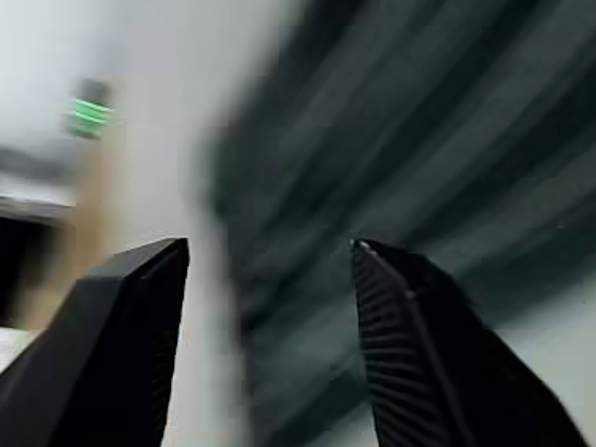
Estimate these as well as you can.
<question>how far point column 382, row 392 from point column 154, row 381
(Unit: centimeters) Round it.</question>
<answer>Roughly 4 centimeters</answer>
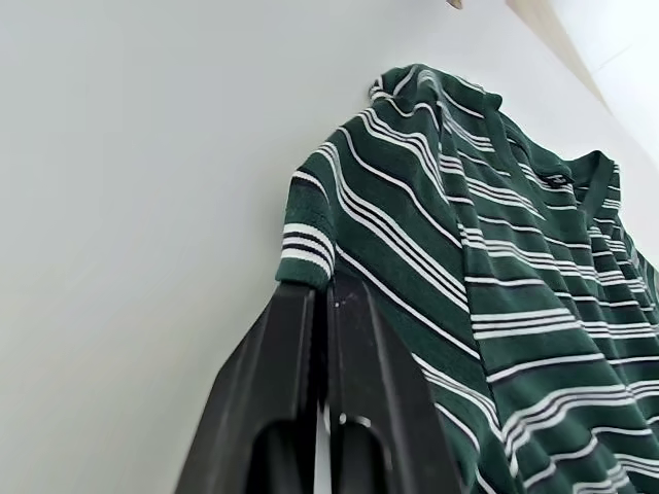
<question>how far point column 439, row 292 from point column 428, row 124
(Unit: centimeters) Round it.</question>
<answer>Roughly 8 centimeters</answer>
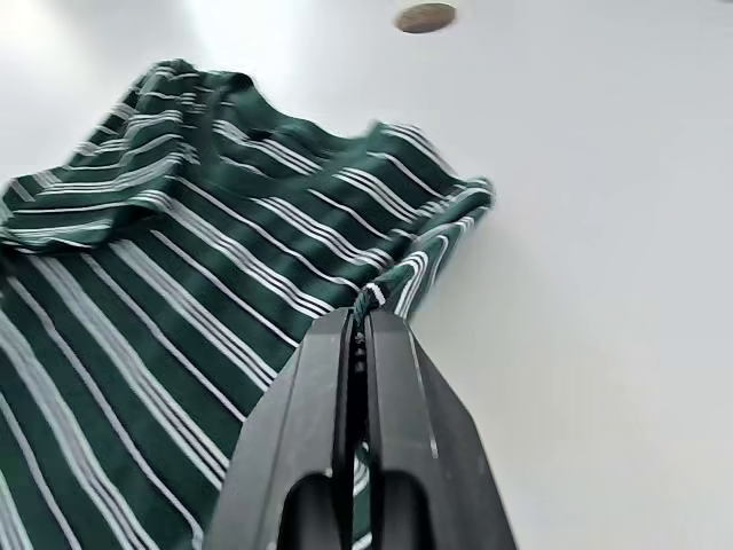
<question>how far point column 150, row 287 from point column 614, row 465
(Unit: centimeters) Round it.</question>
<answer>Roughly 21 centimeters</answer>
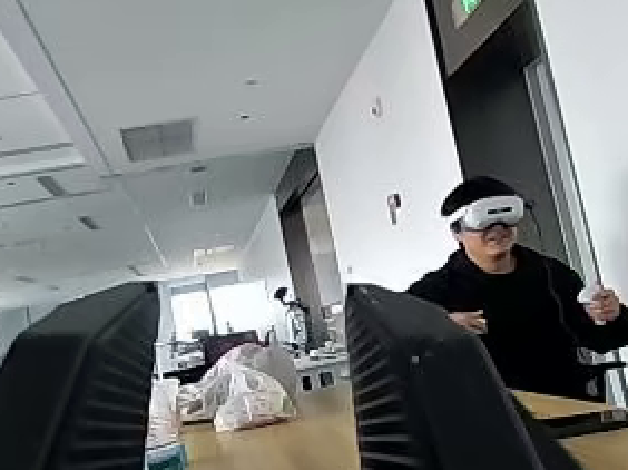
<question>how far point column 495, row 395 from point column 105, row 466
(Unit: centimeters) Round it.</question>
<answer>Roughly 4 centimeters</answer>
